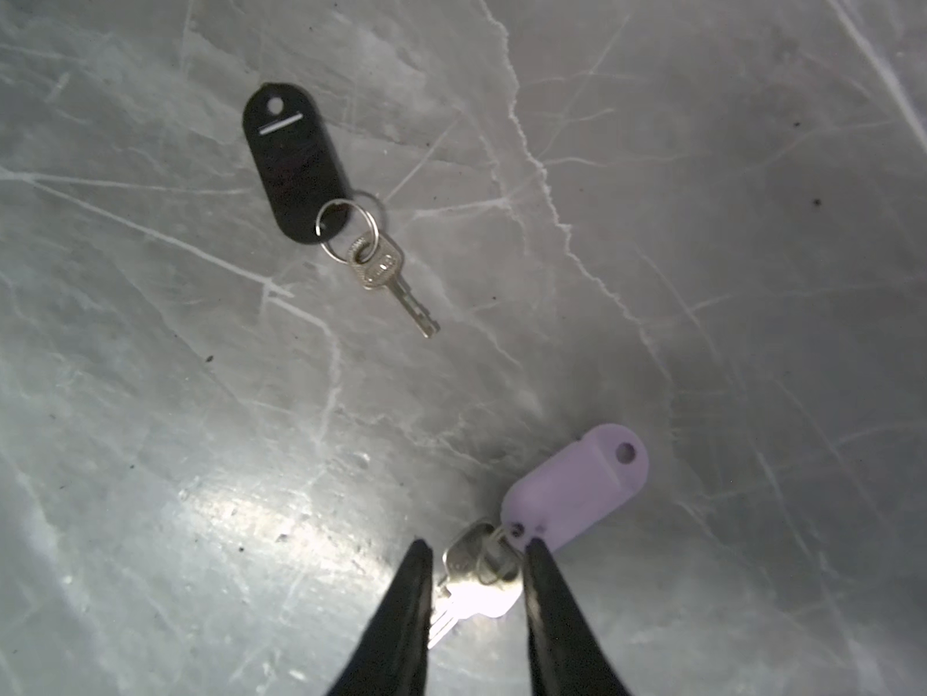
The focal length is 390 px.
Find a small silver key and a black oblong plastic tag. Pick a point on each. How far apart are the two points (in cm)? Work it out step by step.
Small silver key: pixel (378, 267), depth: about 11.8 cm
Black oblong plastic tag: pixel (281, 122), depth: about 11.9 cm
Gap across the image: about 5.1 cm
Depth gap = 11.9 - 11.8 = 0.1 cm
Straight-line distance = sqrt(gap across the image^2 + depth gap^2) = sqrt(5.1^2 + 0.1^2) = 5.1 cm
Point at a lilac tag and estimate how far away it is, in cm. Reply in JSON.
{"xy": [594, 474], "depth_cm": 11.8}
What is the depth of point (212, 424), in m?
0.12
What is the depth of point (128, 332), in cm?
11.9
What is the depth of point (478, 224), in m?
0.12
